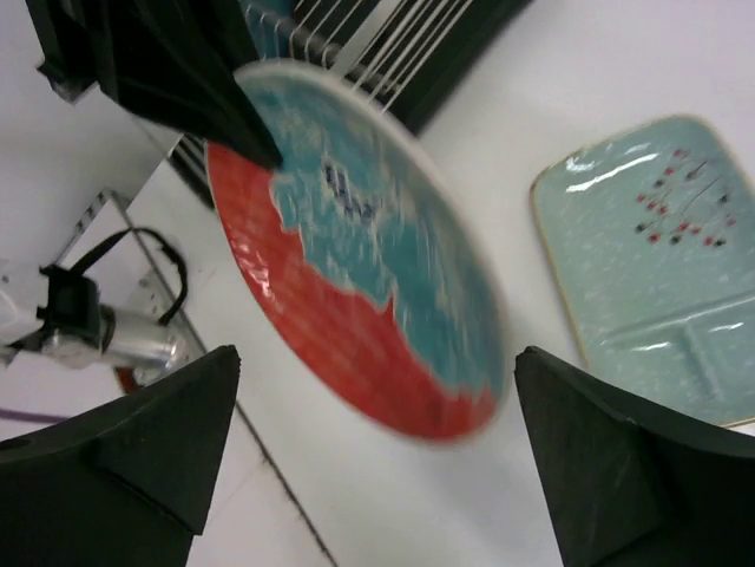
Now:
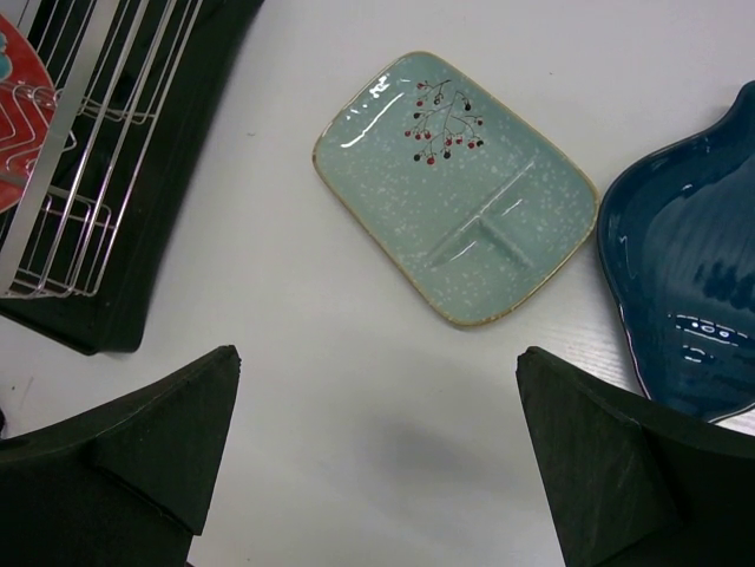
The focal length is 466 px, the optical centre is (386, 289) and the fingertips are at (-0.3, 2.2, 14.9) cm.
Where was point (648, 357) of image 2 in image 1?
out of view
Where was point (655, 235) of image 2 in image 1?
out of view
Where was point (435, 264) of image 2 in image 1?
[614, 346]
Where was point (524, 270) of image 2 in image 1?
[708, 400]
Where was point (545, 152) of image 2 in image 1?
out of view
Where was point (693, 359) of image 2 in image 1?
out of view
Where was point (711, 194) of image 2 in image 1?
out of view
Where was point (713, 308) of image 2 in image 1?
out of view
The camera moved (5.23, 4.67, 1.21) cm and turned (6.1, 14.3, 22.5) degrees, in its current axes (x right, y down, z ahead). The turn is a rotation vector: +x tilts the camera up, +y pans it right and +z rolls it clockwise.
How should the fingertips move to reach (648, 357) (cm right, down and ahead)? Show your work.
Same point in image 1: out of view, so can't triangulate
Depth by eye ≈ 26.8 cm
Right of the camera ≈ 15.3 cm
Down from the camera ≈ 4.0 cm
Offset = (right, down, depth) - fingertips = (15.3, 4.0, 26.8) - (-0.3, 2.2, 14.9) = (15.6, 1.8, 11.9) cm
Would closing now pinch that exact spot? no
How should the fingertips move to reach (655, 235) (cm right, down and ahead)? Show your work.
Same point in image 1: out of view, so can't triangulate
Depth by eye ≈ 28.9 cm
Right of the camera ≈ 16.9 cm
Down from the camera ≈ -3.4 cm
Offset = (right, down, depth) - fingertips = (16.9, -3.4, 28.9) - (-0.3, 2.2, 14.9) = (17.2, -5.6, 14.0) cm
Would closing now pinch that exact spot? no
